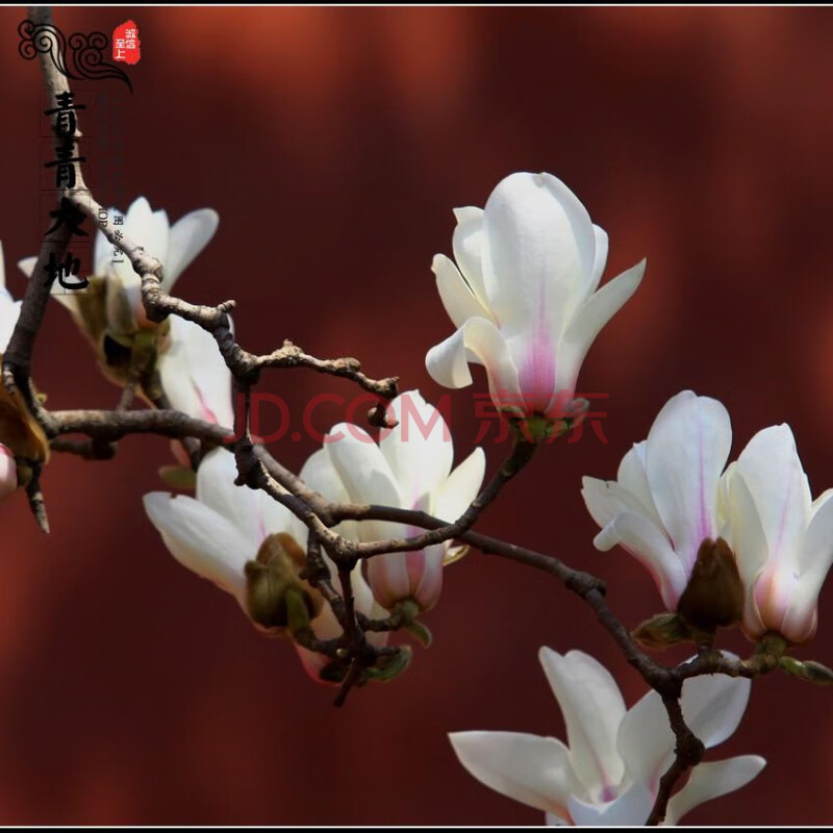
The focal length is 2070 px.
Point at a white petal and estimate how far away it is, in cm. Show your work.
Location: (687, 468)
Edge pixels: (687, 574), (689, 390)
Size in the image = sqrt((689 - 687)^2 + (574 - 390)^2) = 184 px
True size: about 6.9 cm
Distance from the camera = focal length * true size / size in the image = 2070 * 6.9 / 184 = 77.6 cm
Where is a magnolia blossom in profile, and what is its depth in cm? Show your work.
Location: (611, 748)
Edge pixels: (461, 760), (758, 757)
Size in the image = sqrt((758 - 461)^2 + (760 - 757)^2) = 297 px
True size: about 11.9 cm
Distance from the camera = focal length * true size / size in the image = 2070 * 11.9 / 297 = 82.9 cm
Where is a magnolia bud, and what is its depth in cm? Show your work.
Location: (279, 585)
Edge pixels: (274, 535), (283, 629)
Size in the image = sqrt((283 - 274)^2 + (629 - 535)^2) = 94 px
True size: about 3.8 cm
Distance from the camera = focal length * true size / size in the image = 2070 * 3.8 / 94 = 83.7 cm
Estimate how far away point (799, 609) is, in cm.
76.5
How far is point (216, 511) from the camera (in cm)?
85.1
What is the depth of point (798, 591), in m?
0.77
